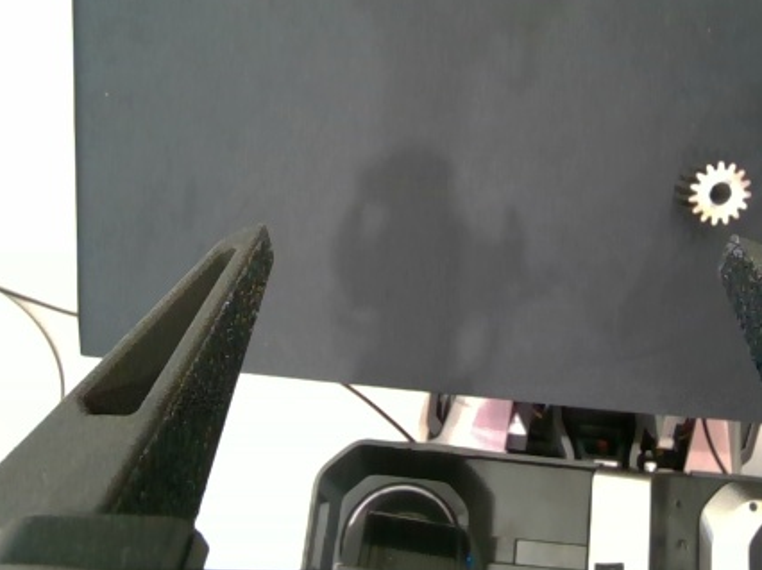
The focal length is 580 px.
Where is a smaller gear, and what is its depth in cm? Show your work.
Position in the image: (712, 190)
Endpoints: (691, 208), (746, 178)
Span in pixels = √((746 − 691)² + (208 − 178)²) = 63 px
Real span ≈ 4.1 cm
Distance = focal length × real span ÷ span in pixels = 580 × 4.1 ÷ 63 = 37.7 cm
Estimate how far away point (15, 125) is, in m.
1.123
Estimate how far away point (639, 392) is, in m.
0.442
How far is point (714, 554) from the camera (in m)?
0.509
